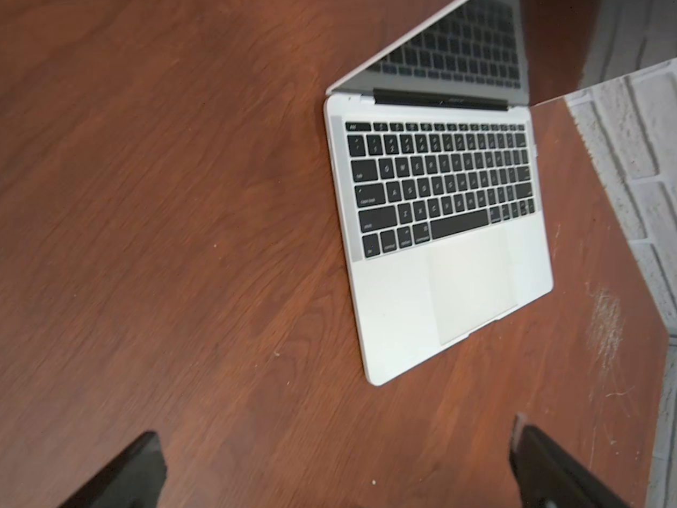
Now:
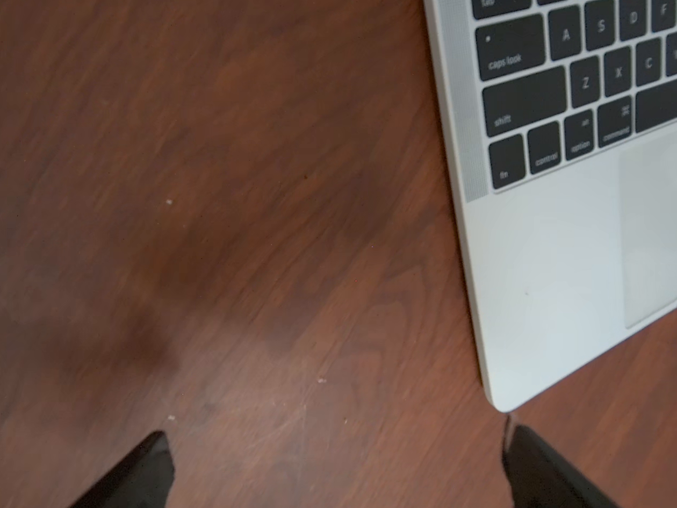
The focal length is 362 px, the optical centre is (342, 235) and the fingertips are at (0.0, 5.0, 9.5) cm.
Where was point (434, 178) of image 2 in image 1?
[336, 251]
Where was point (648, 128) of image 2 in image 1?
[438, 238]
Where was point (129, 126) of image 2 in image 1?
[204, 210]
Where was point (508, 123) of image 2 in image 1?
[370, 228]
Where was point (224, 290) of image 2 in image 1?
[233, 294]
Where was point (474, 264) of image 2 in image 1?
[357, 296]
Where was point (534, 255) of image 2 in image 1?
[387, 295]
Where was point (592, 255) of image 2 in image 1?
[418, 299]
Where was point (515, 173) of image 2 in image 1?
[375, 251]
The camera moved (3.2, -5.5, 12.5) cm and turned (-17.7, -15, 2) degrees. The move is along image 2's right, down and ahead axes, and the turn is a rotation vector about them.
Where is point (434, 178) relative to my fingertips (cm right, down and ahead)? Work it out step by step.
Same point in image 1: (336, 251)
Lens distortion: small, but non-square pixels can throw off triangulation
Estimated depth ≈ 13.8 cm
Right of the camera ≈ 3.5 cm
Down from the camera ≈ -2.0 cm
From the fingertips = (right, down, depth) - fingertips = (3.5, -2.0, 13.8) - (0.0, 5.0, 9.5) = (3.5, -7.0, 4.3) cm
Would the fingertips close on that exact spot? no
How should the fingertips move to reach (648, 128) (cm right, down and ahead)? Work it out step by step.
Same point in image 1: (438, 238)
Lens distortion: small
With the camera's turn undone = (438, 238) rotated by (17.7, 15, -2) degrees = (557, 110)
Parallax in x = 557 - 648 = -91 px
Pixels from centre = 557 - 342 = 215 px
Depth = (focal length · move right - pixels from centre · move ahead) / parallax = (362 · 3.2 - 215 · 12.5) / (-91) = (1158.4 - 2687.5) / (-91) = -1529.1 / (-91) = 16.8 cm
Right of the camera ≈ 14.3 cm
Down from the camera ≈ -4.7 cm
From the fingertips = (right, down, depth) - fingertips = (14.3, -4.7, 16.8) - (0.0, 5.0, 9.5) = (14.3, -9.7, 7.3) cm
Would the fingertips close on that exact spot? no
